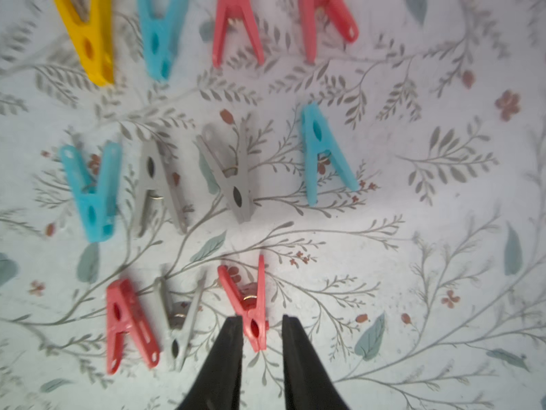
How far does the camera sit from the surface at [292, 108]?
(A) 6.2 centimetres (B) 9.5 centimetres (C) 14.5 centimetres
C
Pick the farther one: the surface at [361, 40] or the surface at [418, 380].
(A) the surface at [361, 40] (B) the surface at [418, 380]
B
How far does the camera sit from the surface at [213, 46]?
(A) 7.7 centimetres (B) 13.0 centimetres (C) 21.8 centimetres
B
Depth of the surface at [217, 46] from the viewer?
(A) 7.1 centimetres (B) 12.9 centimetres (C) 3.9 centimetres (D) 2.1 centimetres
B
